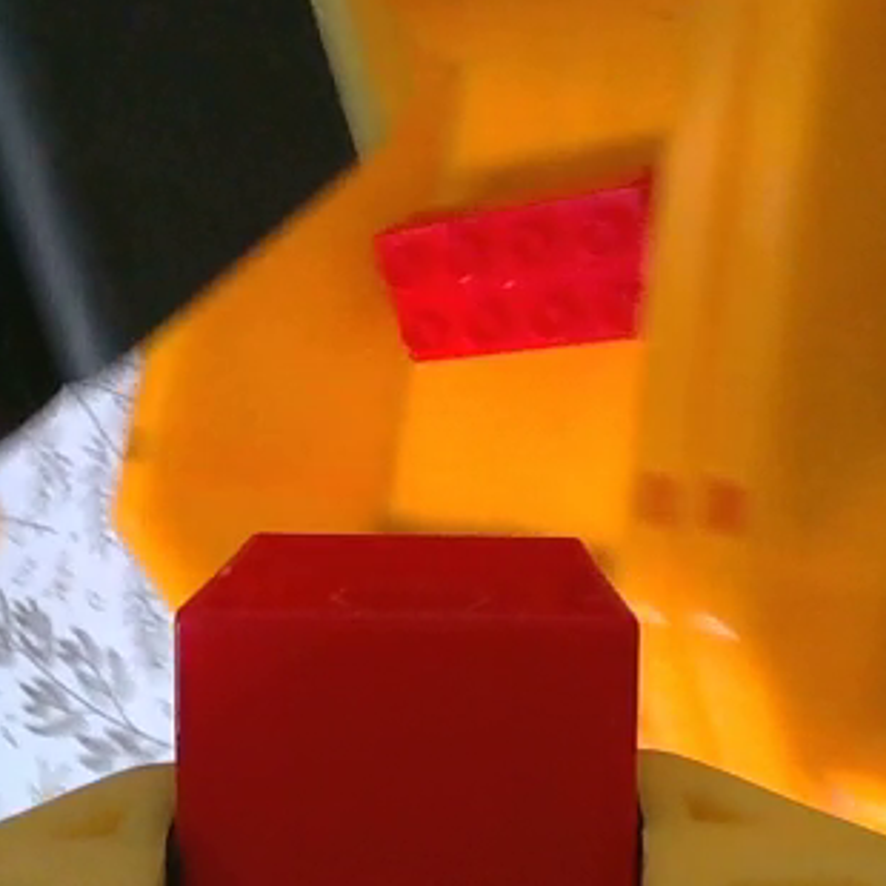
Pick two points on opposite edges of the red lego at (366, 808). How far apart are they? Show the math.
Actual span ≈ 3.1 cm
Endpoints: (178, 808), (635, 808)
Span in pixels = 635 - 178 = 457 px
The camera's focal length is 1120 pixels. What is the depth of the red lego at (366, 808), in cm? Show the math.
Distance = focal length * actual span / span in pixels = 1120 * 3.1 / 457 = 7.6 cm
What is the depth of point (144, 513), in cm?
22.3
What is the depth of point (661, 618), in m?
0.151
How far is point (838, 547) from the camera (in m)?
0.169
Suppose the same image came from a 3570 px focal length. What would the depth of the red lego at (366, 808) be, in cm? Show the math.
Distance = focal length * actual span / span in pixels = 3570 * 3.1 / 457 = 24.2 cm
